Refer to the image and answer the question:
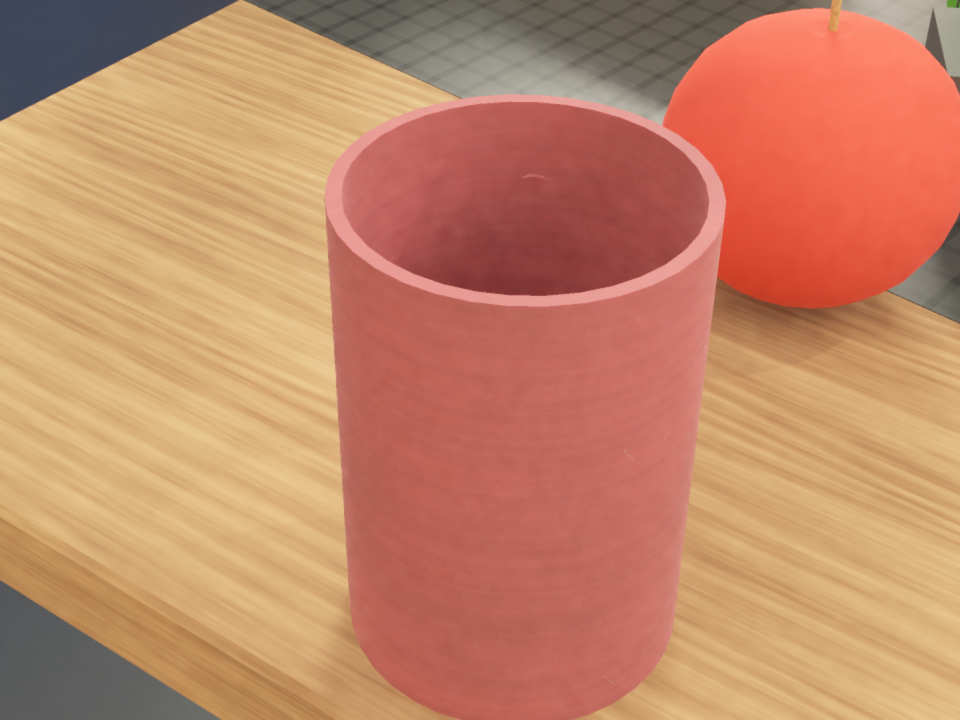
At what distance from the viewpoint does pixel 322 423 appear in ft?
1.30

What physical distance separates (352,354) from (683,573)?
0.369 ft

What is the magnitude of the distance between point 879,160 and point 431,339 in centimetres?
17.0

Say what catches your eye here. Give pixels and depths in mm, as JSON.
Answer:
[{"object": "mug", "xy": [519, 401], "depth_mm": 266}]

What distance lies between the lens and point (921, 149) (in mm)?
390

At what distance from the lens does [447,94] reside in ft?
1.76

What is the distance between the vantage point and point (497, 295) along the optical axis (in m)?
0.26

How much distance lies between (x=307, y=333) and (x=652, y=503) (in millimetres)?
158

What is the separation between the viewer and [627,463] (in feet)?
0.93

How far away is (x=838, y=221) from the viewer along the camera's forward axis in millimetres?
390

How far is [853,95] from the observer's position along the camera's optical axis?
0.39 m

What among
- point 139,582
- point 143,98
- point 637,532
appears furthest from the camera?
point 143,98

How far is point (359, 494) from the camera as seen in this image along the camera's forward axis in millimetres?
304

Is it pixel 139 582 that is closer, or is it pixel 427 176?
pixel 427 176

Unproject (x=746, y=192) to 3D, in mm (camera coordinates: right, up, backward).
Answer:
(68, 43, -394)

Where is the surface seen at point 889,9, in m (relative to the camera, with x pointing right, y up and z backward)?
(0.157, 0.135, -0.592)

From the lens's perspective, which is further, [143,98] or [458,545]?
[143,98]

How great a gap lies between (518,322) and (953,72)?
0.826 ft
